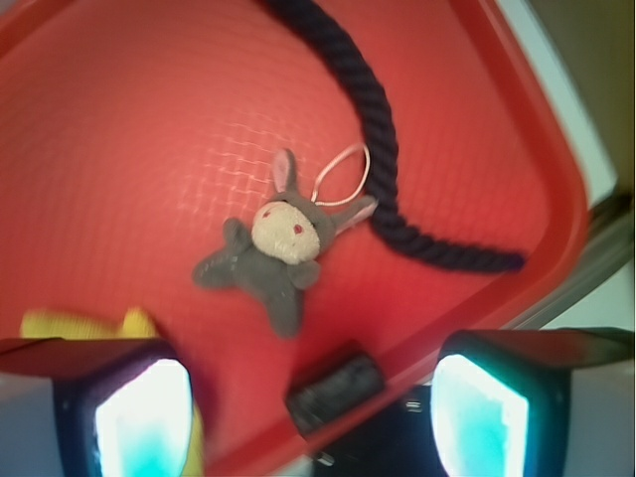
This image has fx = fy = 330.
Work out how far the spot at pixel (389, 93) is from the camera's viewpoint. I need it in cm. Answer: About 18.3 cm.
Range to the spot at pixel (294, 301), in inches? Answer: About 6.1 in.
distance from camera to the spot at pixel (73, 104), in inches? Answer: About 6.6 in.
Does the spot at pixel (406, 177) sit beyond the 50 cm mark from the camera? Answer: No.
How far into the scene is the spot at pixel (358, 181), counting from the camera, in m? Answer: About 0.184 m.
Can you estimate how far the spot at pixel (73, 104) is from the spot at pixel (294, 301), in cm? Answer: About 15.9 cm.
